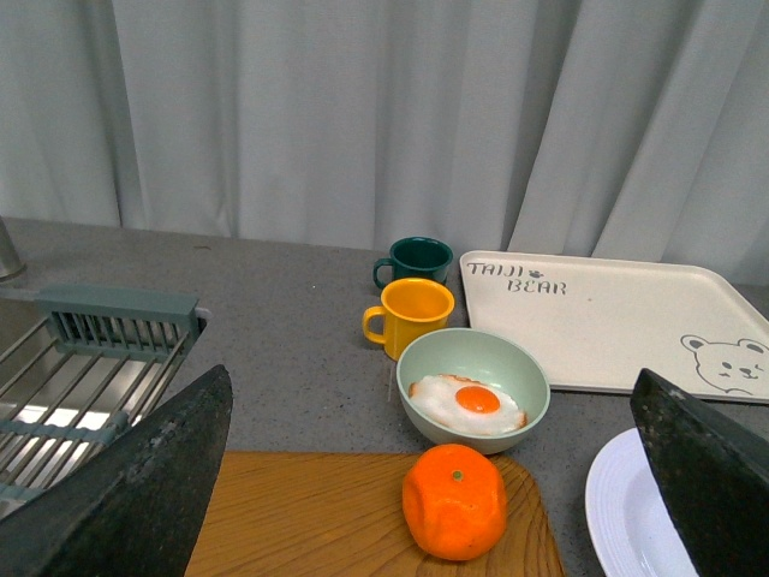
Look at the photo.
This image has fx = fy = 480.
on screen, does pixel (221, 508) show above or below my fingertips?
Below.
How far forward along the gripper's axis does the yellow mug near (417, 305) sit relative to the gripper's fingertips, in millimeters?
376 mm.
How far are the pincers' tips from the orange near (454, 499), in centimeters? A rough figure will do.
24 cm.
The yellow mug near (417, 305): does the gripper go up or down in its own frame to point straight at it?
Down.
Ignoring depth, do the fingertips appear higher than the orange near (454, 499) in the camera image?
Yes.
